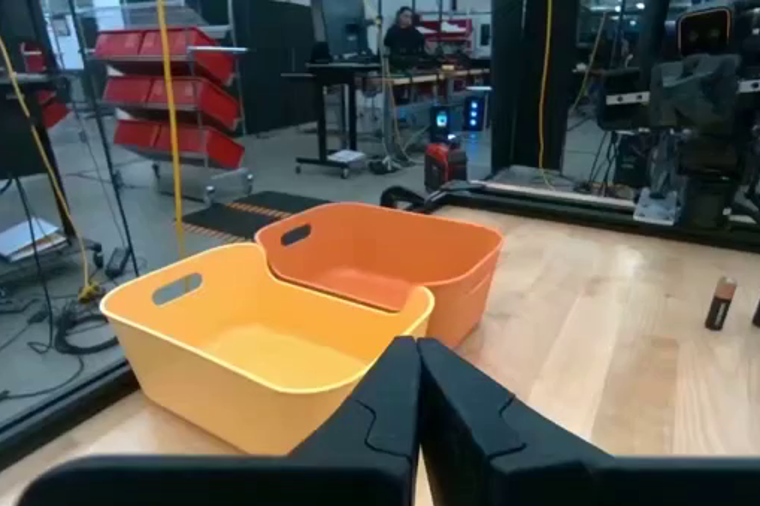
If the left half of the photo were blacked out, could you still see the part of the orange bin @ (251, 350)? no
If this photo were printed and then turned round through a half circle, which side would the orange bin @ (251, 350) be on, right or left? right
